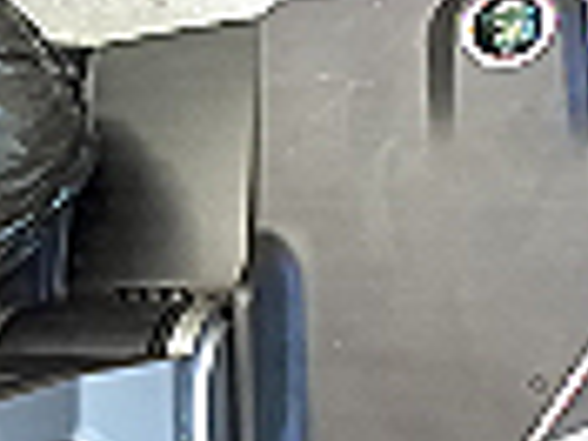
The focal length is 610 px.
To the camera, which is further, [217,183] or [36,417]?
[217,183]

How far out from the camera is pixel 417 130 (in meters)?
0.420

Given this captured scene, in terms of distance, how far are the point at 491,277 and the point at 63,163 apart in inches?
11.27

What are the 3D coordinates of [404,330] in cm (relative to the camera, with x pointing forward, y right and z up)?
(39.8, 7.0, -7.2)

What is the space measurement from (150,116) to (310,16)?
15.6cm

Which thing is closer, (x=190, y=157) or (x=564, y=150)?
(x=564, y=150)

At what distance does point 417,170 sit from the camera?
0.416 metres

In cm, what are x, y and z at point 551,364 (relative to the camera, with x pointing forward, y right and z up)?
(38.0, 15.3, -8.7)

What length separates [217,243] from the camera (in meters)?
0.460

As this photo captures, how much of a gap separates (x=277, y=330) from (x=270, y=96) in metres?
0.171

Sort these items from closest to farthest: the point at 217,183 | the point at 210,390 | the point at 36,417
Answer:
1. the point at 36,417
2. the point at 210,390
3. the point at 217,183

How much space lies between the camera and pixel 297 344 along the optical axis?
15.82 inches

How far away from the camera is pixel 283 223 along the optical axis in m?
0.425

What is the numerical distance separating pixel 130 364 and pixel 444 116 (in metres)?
0.257

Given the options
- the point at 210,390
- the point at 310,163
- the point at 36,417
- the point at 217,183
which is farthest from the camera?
the point at 217,183

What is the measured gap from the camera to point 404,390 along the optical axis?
0.390m

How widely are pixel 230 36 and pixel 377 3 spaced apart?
130 mm

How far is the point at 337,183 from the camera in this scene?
425mm

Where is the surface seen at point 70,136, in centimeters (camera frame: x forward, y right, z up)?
(39.3, -15.0, 5.6)

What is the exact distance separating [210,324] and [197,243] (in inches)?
4.57

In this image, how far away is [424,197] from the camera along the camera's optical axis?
41.2cm

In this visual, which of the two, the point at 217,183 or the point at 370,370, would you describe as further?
the point at 217,183

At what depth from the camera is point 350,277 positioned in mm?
410
